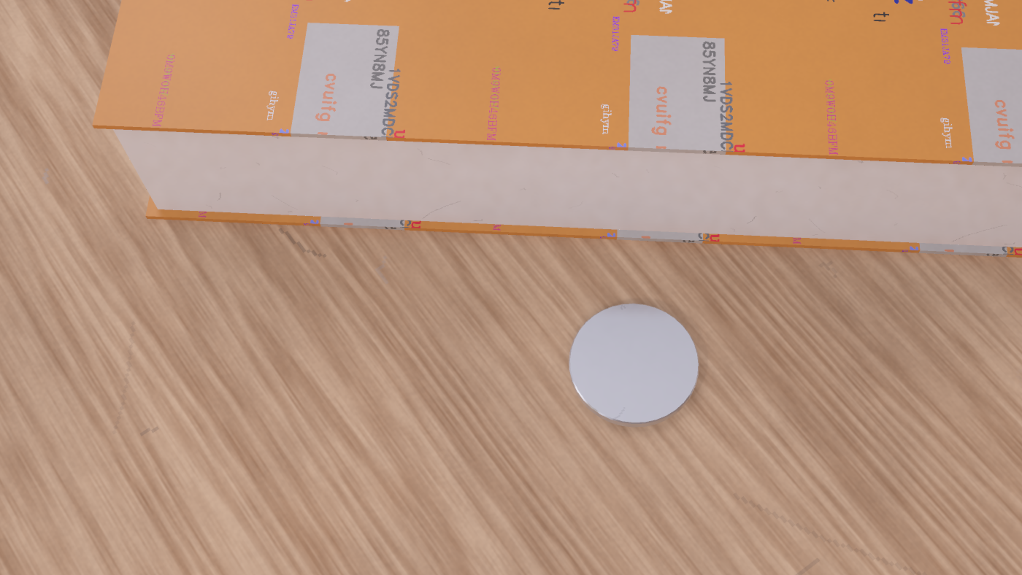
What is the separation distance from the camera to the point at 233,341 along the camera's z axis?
21.9cm

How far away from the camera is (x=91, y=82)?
24.3 centimetres

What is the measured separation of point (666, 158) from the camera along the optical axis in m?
0.203

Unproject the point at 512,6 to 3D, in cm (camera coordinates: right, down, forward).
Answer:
(0.0, -4.7, 21.0)

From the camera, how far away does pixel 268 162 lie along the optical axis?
0.694 feet

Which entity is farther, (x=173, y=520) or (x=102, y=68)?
(x=102, y=68)

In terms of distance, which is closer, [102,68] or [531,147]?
[531,147]

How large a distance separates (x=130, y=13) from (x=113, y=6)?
4.4 centimetres

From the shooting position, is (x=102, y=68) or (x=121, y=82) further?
(x=102, y=68)

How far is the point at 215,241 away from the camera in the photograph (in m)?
0.227

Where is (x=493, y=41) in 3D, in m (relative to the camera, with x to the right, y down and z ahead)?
(-0.003, -0.040, 0.207)

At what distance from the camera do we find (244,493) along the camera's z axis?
20.7cm

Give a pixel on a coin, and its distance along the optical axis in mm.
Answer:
(634, 365), 214 mm

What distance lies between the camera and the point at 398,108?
20.2cm

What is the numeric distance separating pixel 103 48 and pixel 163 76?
0.049 metres

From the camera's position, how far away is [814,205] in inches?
8.42

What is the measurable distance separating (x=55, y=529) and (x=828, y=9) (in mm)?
152

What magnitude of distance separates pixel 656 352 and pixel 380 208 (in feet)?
0.180
